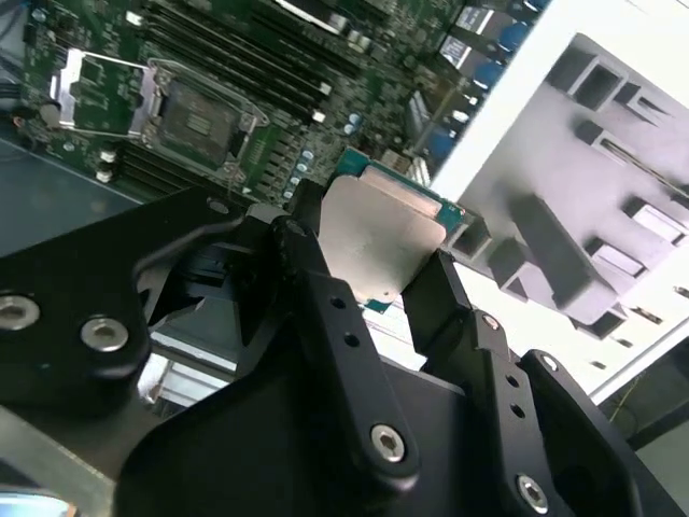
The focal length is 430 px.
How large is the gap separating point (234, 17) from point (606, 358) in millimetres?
512

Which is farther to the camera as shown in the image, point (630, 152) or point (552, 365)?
point (630, 152)

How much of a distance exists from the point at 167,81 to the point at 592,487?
0.364 m

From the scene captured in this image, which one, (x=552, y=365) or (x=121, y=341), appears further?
(x=552, y=365)

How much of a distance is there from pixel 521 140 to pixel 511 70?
19.5 cm

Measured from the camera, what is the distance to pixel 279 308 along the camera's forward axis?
3.66 inches

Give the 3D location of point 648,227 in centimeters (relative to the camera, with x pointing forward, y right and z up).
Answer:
(37.6, 27.2, 2.5)

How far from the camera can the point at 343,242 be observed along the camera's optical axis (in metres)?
0.145

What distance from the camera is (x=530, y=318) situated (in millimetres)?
461

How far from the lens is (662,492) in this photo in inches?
3.30

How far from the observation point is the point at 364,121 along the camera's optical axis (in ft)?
1.134

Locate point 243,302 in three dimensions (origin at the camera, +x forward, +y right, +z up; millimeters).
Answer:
(108, -25, -12)

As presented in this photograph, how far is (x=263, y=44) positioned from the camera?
1.050 feet

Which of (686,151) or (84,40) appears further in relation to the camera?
(686,151)

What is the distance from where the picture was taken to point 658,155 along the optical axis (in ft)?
1.166

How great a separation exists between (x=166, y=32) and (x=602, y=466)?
365 mm

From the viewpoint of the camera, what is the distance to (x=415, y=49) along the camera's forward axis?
12.41 inches

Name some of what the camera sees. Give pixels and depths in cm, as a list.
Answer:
- cpu [382, 243]: 14.5 cm
- dark square socket [194, 112]: 34.9 cm
